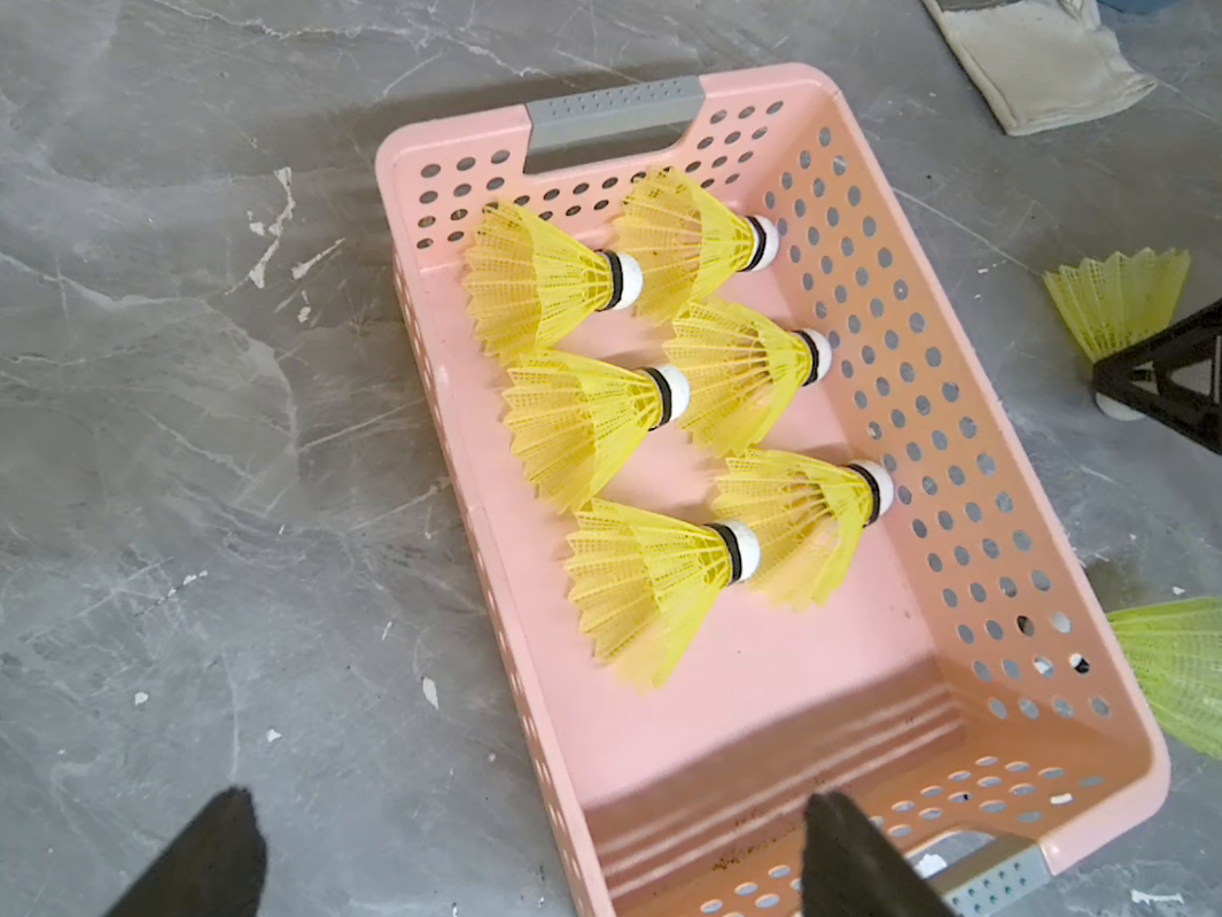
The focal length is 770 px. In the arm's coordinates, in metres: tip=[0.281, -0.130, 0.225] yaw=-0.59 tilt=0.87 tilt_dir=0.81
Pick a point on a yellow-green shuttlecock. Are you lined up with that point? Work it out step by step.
Yellow-green shuttlecock: at (1189, 643)
Where the gripper would land if lowered straight down: (402, 762)
Gap right in the picture ~ 0.349 m
Gap up in the picture ~ 0.045 m
Picture right, in the arm's axes = (cos(yaw), sin(yaw)) = (cos(-0.59), sin(-0.59)) = (0.831, -0.556)
Picture up, in the arm's axes = (-sin(yaw), cos(yaw)) = (0.556, 0.831)
Move = gap right * picture right + gap up * picture up = 0.349 * (0.831, -0.556) + 0.045 * (0.556, 0.831) = (0.315, -0.157) m
Target = tip + move = (0.281, -0.130) + (0.315, -0.157) = (0.596, -0.287) m
Length of the move = sqrt(0.315**2 + (-0.157)**2) = 0.352 m
Lined up (within 0.02 m)? 0.352 >= 0.02, so no
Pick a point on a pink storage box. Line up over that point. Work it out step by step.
Pink storage box: at (943, 696)
Where the gripper would land if lowered straight down: (402, 762)
Gap right in the picture ~ 0.239 m
Gap up in the picture ~ 0.024 m
Picture right, in the arm's axes = (cos(yaw), sin(yaw)) = (cos(-0.59), sin(-0.59)) = (0.831, -0.556)
Picture up, in the arm's axes = (-sin(yaw), cos(yaw)) = (0.556, 0.831)
Move = gap right * picture right + gap up * picture up = 0.239 * (0.831, -0.556) + 0.024 * (0.556, 0.831) = (0.212, -0.113) m
Target = tip + move = (0.281, -0.130) + (0.212, -0.113) = (0.493, -0.243) m
Length of the move = sqrt(0.212**2 + (-0.113)**2) = 0.240 m
Lined up to begin with (within 0.02 m)? 0.240 >= 0.02, so no
